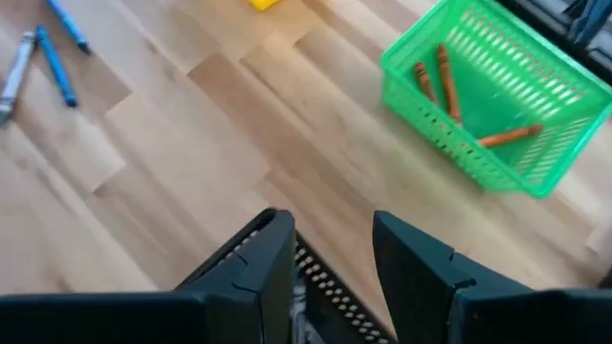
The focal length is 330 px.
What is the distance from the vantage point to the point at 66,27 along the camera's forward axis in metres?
0.30

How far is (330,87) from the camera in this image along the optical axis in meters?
0.30

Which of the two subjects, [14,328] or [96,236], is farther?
[96,236]

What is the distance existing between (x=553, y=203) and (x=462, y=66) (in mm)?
146

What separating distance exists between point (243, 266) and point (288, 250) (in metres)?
0.02

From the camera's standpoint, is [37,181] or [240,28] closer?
[37,181]

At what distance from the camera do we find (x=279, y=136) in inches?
11.09

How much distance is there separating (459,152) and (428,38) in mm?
106

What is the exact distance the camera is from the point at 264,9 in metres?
0.31

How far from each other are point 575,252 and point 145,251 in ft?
1.15

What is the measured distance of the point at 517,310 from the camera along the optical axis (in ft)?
0.14

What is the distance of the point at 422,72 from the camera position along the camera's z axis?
29.4 centimetres

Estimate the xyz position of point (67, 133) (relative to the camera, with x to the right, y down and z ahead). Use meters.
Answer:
(-0.202, -0.033, 0.273)

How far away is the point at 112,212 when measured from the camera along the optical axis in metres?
0.26

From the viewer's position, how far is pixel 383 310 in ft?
0.82

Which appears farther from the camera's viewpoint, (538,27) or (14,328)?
(538,27)

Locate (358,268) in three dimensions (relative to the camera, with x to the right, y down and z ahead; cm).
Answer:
(4.1, 7.6, 25.6)
